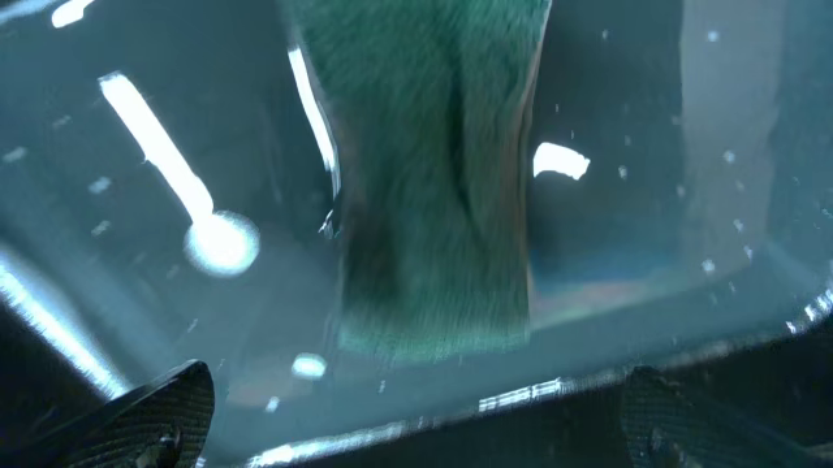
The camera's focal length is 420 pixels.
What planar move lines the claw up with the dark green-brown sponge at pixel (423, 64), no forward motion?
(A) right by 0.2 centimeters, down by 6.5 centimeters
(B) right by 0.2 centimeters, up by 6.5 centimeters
B

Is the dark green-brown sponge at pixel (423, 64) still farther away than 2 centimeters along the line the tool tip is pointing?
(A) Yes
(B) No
A

